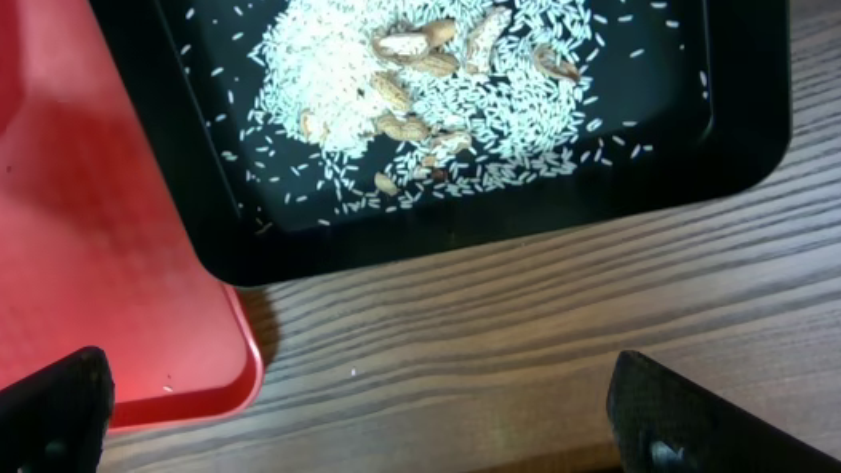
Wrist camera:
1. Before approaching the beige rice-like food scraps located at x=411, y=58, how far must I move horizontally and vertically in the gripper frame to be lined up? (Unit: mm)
It's 23 millimeters right and 24 millimeters up in the gripper's frame.
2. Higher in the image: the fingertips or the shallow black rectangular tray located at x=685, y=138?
The shallow black rectangular tray located at x=685, y=138 is higher in the image.
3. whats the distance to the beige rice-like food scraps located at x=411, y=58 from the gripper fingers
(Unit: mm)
178 millimeters.
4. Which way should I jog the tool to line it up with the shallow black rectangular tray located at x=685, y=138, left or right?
Hmm, right.
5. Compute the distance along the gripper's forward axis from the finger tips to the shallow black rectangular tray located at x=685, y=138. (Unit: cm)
16.3 centimeters more.
